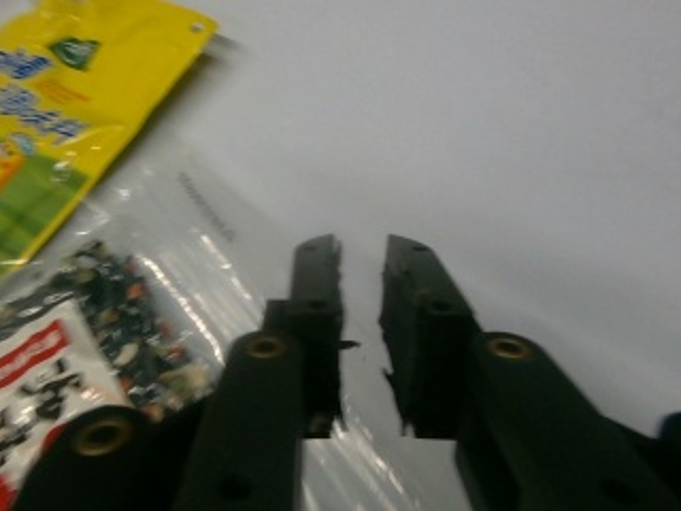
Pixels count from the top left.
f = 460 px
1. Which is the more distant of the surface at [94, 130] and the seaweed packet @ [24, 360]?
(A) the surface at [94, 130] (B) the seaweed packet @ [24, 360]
(A) the surface at [94, 130]
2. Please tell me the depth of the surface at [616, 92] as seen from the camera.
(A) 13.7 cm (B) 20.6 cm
(B) 20.6 cm
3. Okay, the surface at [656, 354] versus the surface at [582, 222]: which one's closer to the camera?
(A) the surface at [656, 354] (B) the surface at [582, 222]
(A) the surface at [656, 354]
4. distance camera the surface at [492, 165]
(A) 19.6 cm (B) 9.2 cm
(A) 19.6 cm
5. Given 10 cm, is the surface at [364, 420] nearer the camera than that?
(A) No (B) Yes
(A) No
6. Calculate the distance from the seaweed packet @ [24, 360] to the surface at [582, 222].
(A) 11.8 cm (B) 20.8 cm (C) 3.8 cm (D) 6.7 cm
(B) 20.8 cm
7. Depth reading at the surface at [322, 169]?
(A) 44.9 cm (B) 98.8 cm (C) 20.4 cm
(C) 20.4 cm
